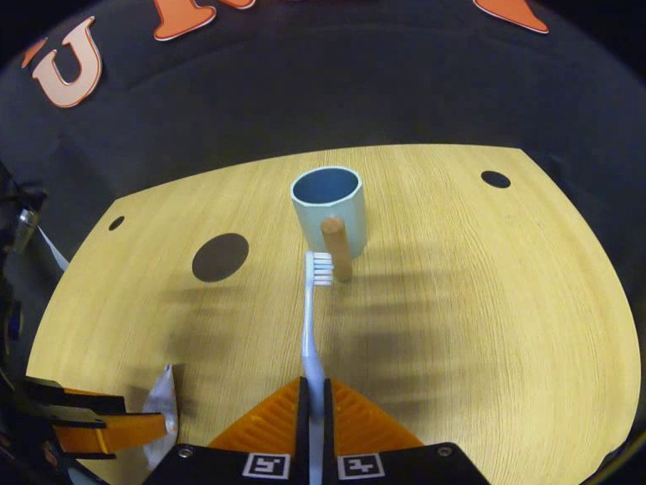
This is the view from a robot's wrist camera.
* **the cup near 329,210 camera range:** 0.256 meters
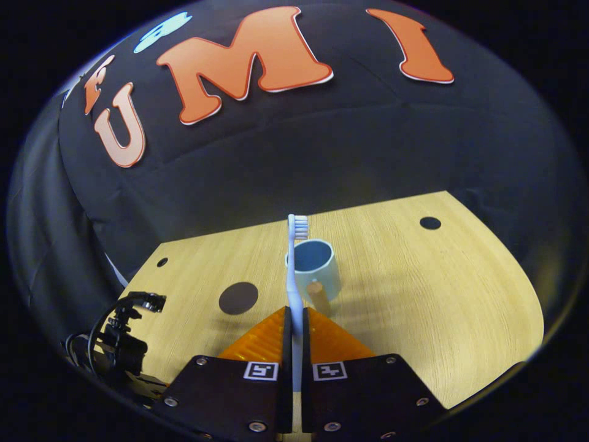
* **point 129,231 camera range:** 0.555 meters
